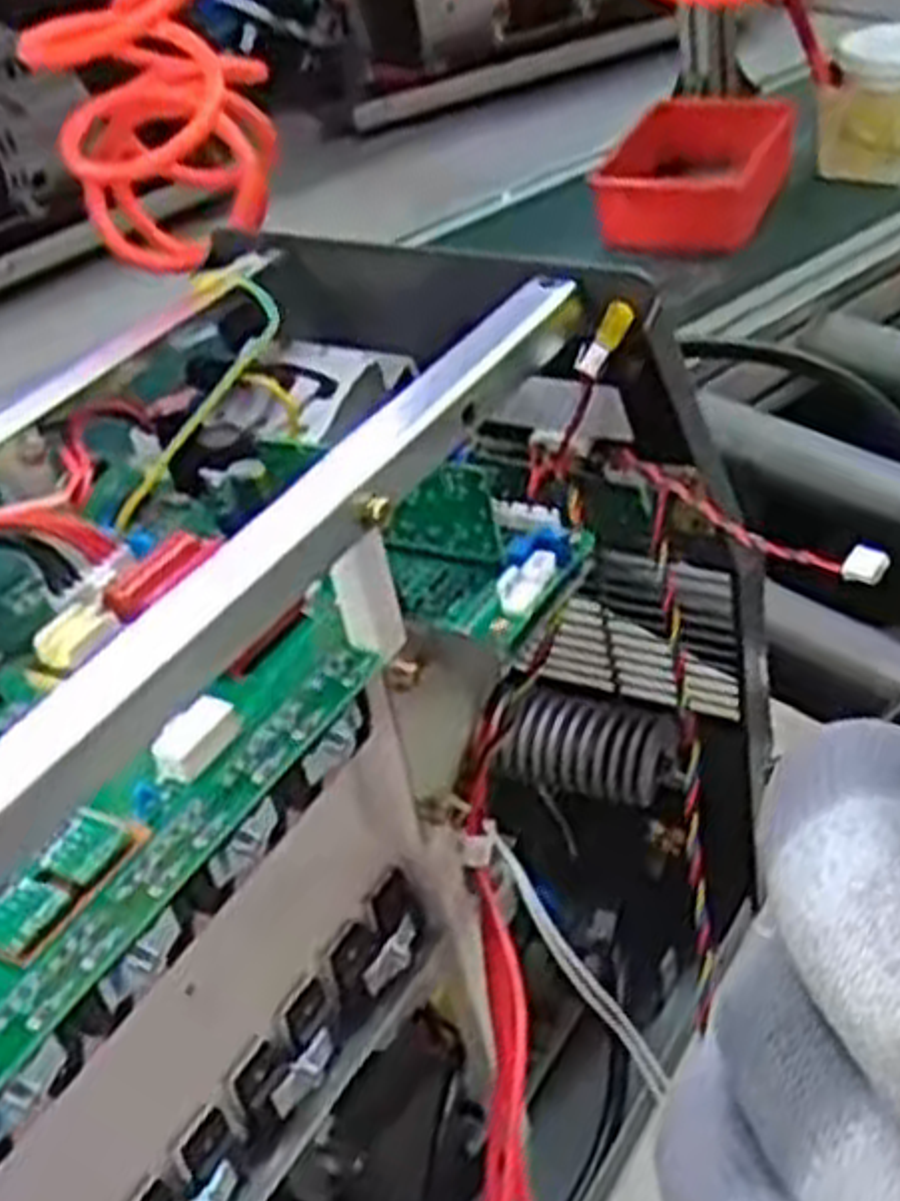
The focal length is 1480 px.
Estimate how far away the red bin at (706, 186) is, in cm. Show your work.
Endpoints: (590, 180), (786, 180)
True size: about 17.2 cm
Apparent size = 786 - 590 = 196 px
Depth = focal length * true size / apparent size = 1480 * 17.2 / 196 = 129.9 cm
